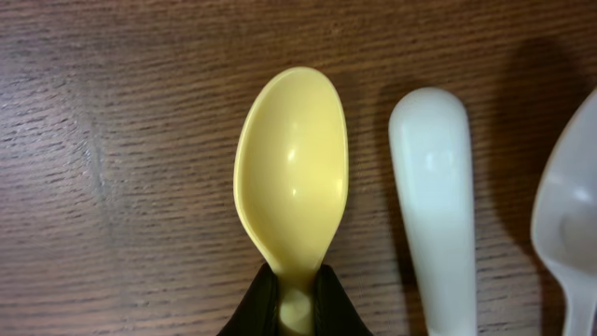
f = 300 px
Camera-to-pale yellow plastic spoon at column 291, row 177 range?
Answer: Close to 3.3 inches.
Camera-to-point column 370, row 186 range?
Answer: Close to 3.7 inches.
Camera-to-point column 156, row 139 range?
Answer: Close to 3.6 inches.
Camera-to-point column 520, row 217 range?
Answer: Close to 3.8 inches.
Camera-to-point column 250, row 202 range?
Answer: Close to 3.3 inches.
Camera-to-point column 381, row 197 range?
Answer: Close to 3.8 inches.
